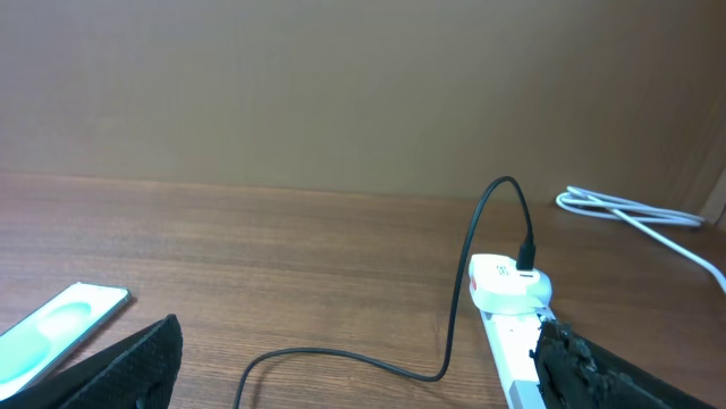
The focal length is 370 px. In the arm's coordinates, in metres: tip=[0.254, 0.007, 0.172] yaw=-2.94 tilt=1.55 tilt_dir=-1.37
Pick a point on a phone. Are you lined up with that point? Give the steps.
Phone: at (39, 342)
Where the gripper would land if lowered straight down: below the image
Gap right in the image ≈ -0.266 m
Gap up in the image ≈ 0.155 m
Image right, in the arm's axes = (cos(yaw), sin(yaw)) = (cos(-2.94), sin(-2.94)) = (-0.980, -0.200)
Image up, in the arm's axes = (-sin(yaw), cos(yaw)) = (0.200, -0.980)
Move = gap right · image right + gap up · image up = -0.266 · (-0.980, -0.200) + 0.155 · (0.200, -0.980) = (0.292, -0.099) m
Target = tip + move = (0.254, 0.007) + (0.292, -0.099) = (0.546, -0.092) m
Length of the move = √(0.292² + (-0.099)²) = 0.308 m
Lined up (within 0.02 m)? 0.308 ≥ 0.02, so no
